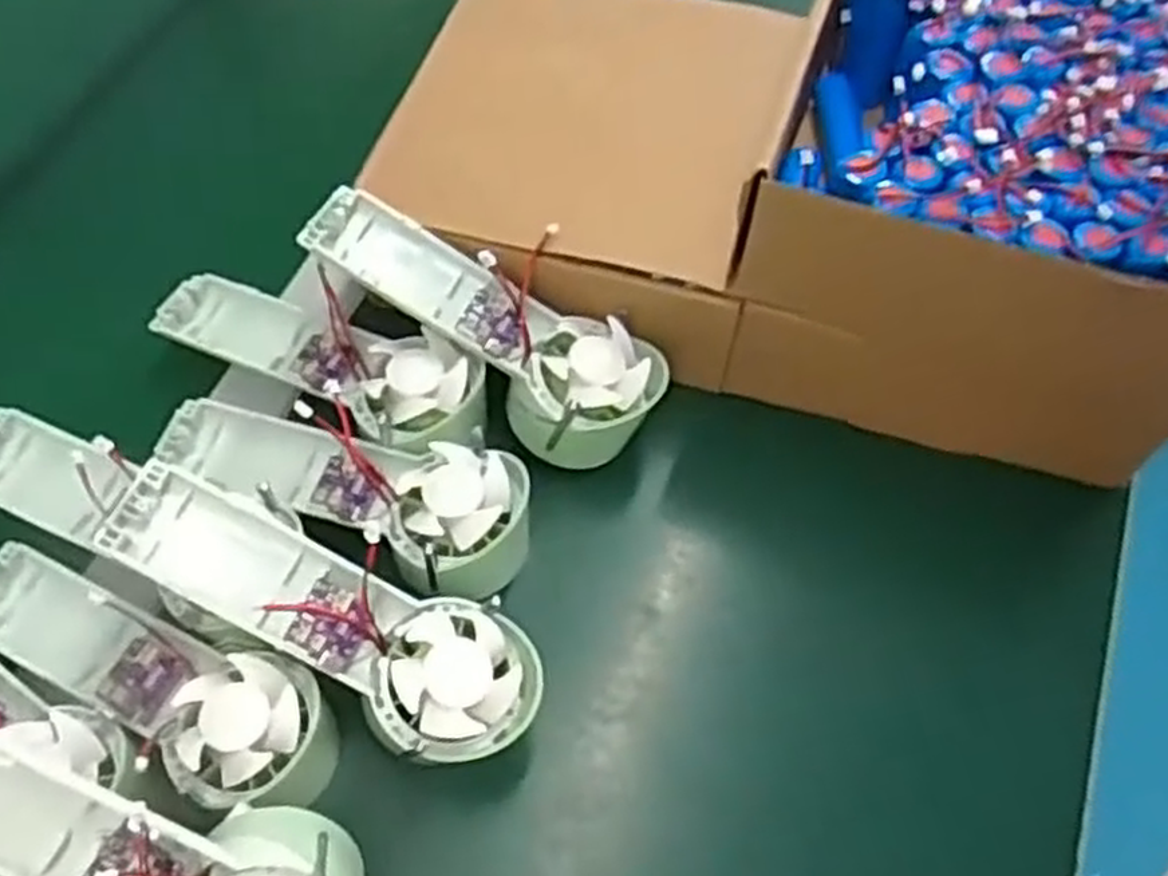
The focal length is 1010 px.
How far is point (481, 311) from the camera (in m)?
0.452
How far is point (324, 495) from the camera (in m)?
0.435
